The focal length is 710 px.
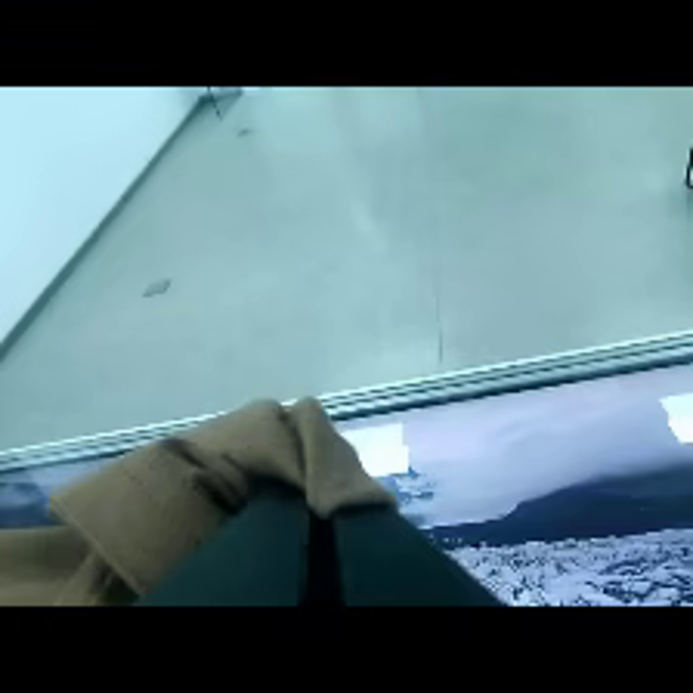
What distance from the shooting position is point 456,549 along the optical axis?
930 millimetres

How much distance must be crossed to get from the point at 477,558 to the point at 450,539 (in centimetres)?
4.9

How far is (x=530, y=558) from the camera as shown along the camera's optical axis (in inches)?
34.93

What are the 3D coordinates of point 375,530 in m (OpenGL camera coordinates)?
(0.013, -0.026, -0.125)

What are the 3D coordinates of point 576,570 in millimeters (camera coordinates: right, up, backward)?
(331, -223, -854)

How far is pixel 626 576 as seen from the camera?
2.718 feet

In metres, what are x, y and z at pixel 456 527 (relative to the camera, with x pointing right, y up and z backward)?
(0.210, -0.193, -0.961)

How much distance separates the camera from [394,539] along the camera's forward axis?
120 mm

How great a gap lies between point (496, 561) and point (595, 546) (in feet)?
0.393

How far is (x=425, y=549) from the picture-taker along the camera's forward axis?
0.379 feet

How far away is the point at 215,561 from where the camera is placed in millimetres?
108

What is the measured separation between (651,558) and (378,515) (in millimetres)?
832

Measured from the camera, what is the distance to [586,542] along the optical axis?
2.894 ft

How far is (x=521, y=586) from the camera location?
0.857 metres

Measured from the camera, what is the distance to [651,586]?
2.655 ft
